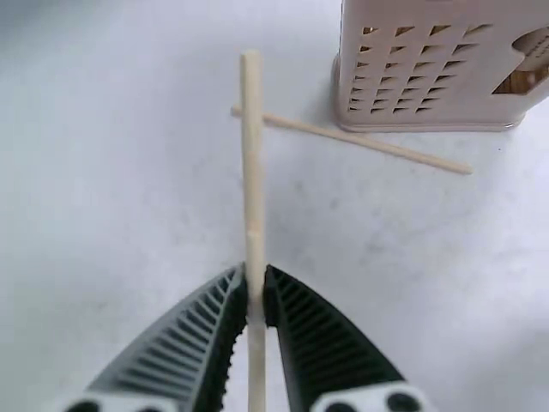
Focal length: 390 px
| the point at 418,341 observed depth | 27.5 centimeters |
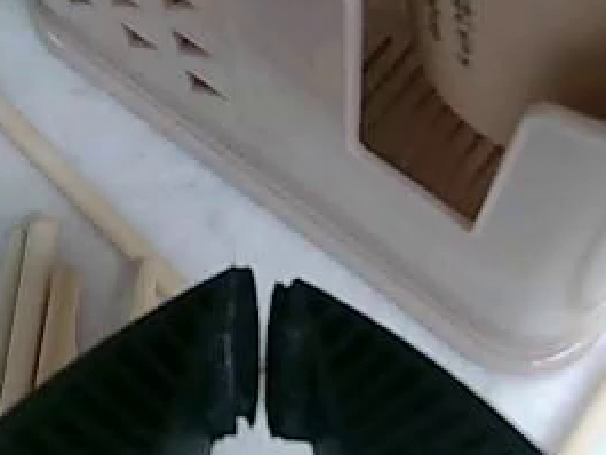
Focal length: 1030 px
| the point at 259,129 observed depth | 18.7 centimeters |
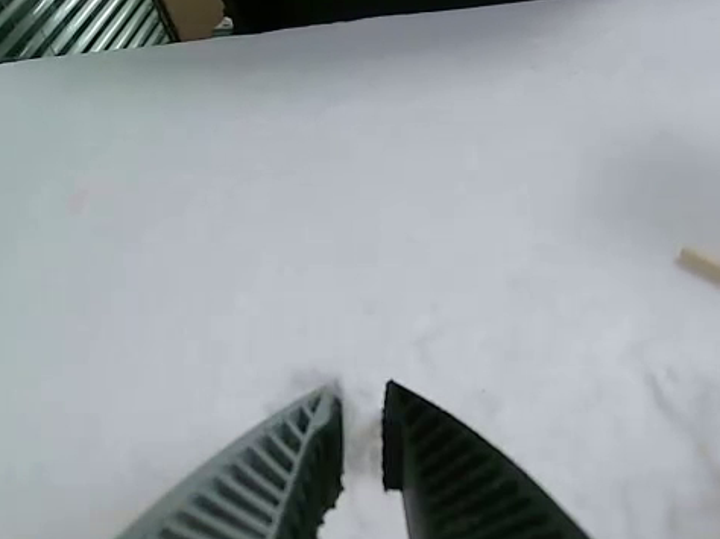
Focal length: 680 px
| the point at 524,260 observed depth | 26.6 centimeters |
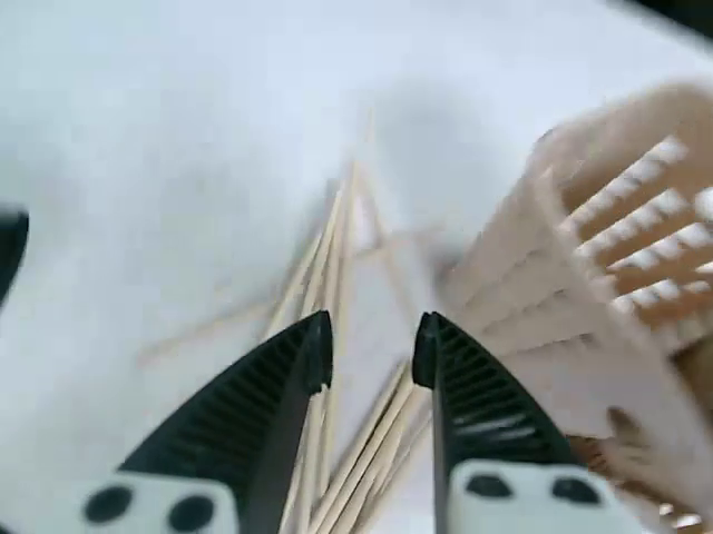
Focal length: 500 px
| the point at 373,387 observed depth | 27.6 centimeters |
